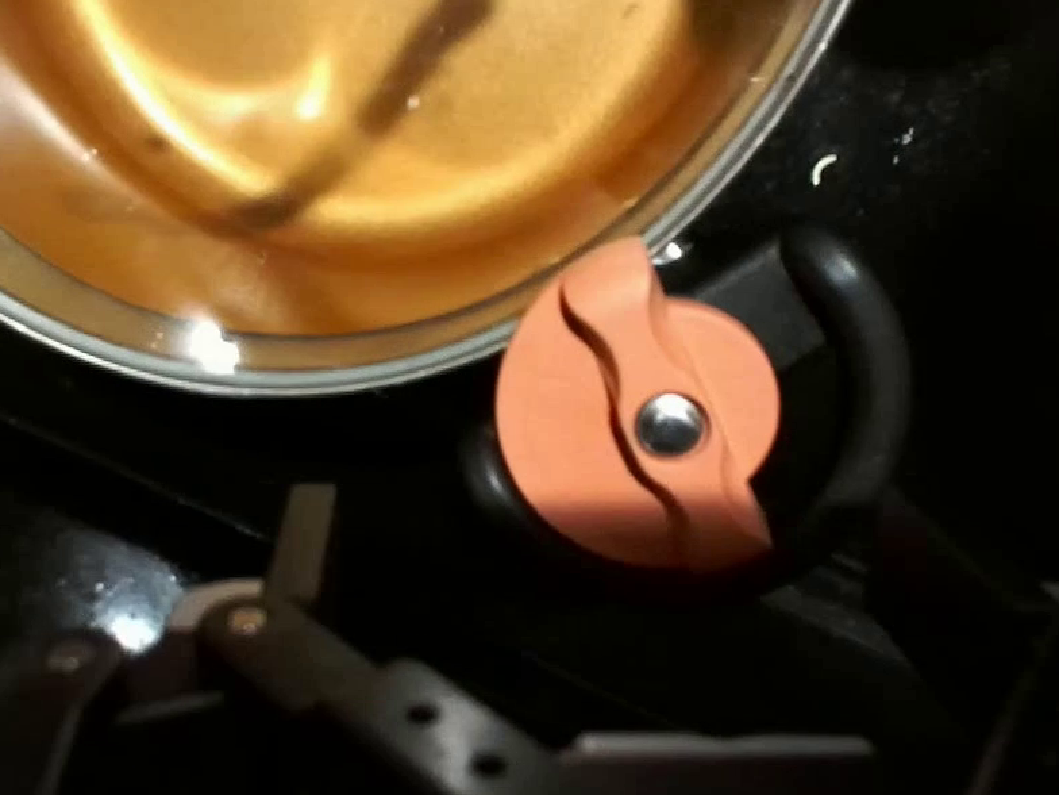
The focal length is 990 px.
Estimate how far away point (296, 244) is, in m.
0.315
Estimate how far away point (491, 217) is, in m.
0.308
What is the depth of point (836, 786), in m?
0.091
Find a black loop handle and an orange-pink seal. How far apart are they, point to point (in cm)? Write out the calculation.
Black loop handle: at (875, 369), depth ≈ 17.4 cm
Orange-pink seal: at (576, 457), depth ≈ 18.4 cm
Difference in the image plane ≈ 5.4 cm
Depth difference = 18.4 - 17.4 = 1.0 cm
Straight-line distance = √(difference in the image plane² + depth difference²) = √(5.4² + 1.0²) = 5.5 cm
